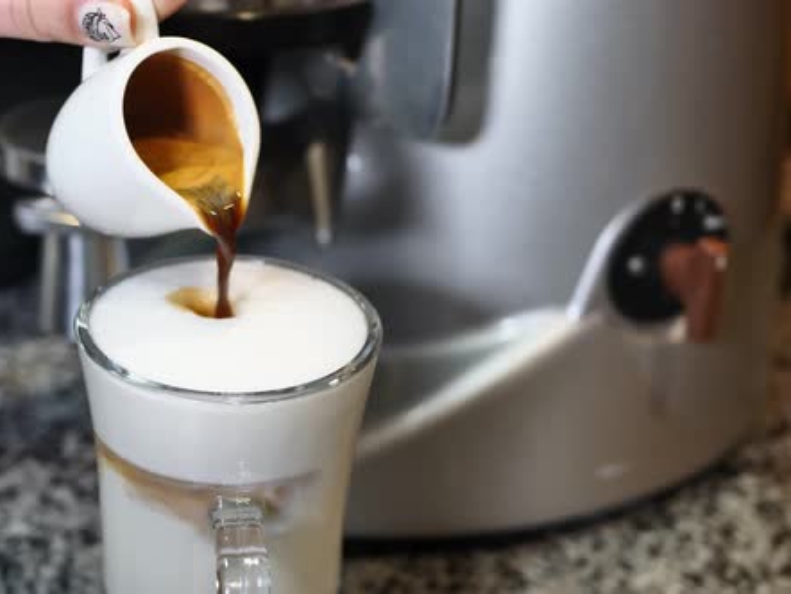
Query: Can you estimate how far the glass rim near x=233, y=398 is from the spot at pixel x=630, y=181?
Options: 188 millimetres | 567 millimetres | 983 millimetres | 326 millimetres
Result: 188 millimetres
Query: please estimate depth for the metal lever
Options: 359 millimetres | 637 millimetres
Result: 637 millimetres
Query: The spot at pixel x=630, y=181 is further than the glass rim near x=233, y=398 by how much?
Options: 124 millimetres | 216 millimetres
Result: 124 millimetres
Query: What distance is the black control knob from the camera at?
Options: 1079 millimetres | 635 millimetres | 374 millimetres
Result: 635 millimetres
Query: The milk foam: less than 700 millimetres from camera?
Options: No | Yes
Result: Yes
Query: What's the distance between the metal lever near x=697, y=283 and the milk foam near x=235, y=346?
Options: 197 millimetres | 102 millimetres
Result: 197 millimetres
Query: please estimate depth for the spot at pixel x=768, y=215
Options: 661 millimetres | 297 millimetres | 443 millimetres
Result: 661 millimetres
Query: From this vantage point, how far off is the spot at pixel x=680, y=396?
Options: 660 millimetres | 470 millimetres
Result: 660 millimetres
